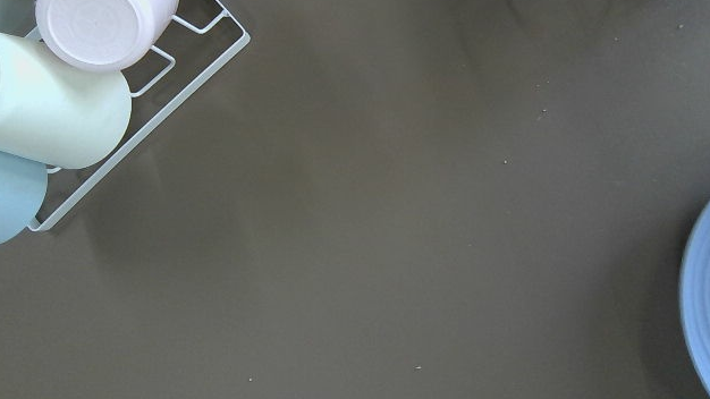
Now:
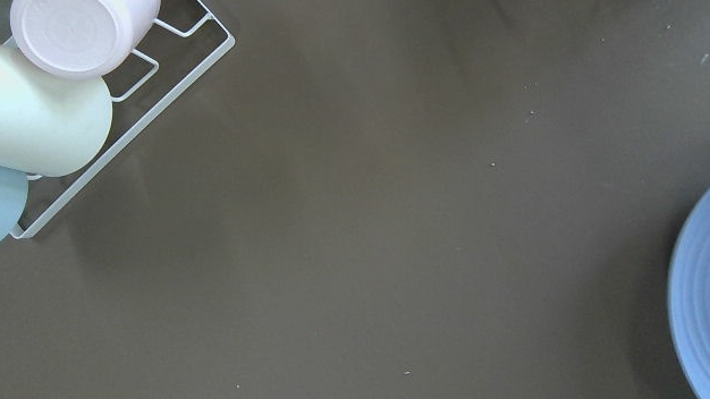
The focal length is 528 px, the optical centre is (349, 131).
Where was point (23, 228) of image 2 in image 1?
[40, 221]
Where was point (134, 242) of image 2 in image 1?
[149, 235]
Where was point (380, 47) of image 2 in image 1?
[394, 44]
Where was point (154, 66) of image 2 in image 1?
[171, 62]
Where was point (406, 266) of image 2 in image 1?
[418, 262]
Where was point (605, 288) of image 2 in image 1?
[616, 285]
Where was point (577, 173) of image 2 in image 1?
[589, 171]
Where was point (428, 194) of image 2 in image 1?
[440, 190]
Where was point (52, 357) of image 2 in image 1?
[68, 348]
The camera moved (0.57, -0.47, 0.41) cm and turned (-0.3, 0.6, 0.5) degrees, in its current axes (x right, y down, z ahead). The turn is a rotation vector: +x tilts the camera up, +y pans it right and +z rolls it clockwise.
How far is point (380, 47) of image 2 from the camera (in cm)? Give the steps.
Same point in image 1: (394, 44)
Lens distortion: small
Corrected for the turn = (394, 44) rotated by (0.3, -0.6, -0.5) degrees = (388, 41)
Parallax in x = 388 - 380 = 8 px, too small to triangulate
Depth by eye: about 40.9 cm
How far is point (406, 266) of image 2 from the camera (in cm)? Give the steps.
Same point in image 1: (418, 262)
Lens distortion: small
Corrected for the turn = (418, 262) rotated by (0.3, -0.6, -0.5) degrees = (413, 258)
Parallax in y = 258 - 266 = -8 px, too small to triangulate
Depth by eye: about 38.7 cm
